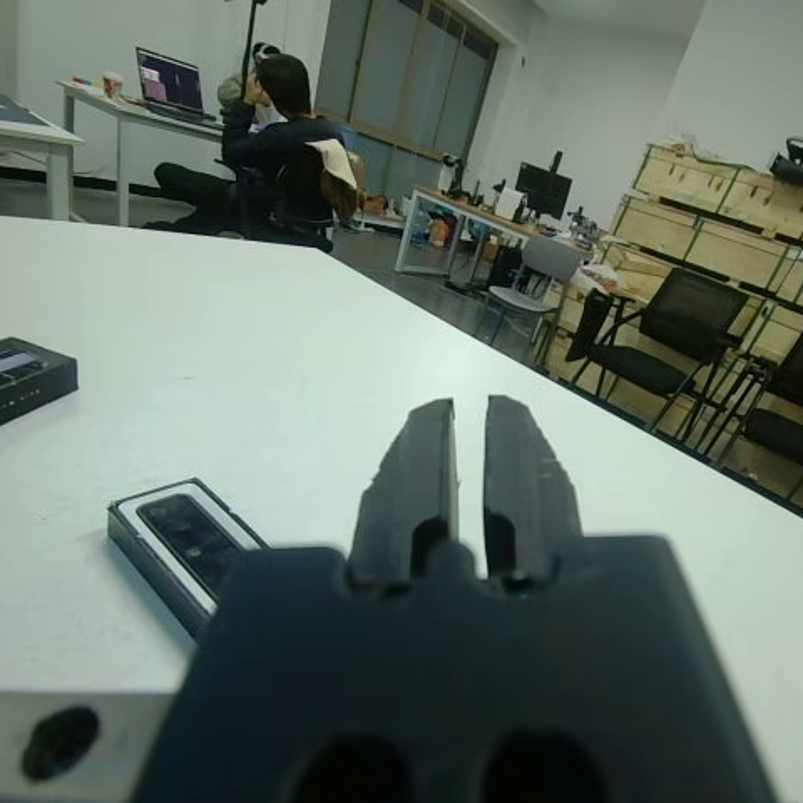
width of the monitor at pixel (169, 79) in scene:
29.5 centimetres
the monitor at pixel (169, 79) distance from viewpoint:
237.0 centimetres
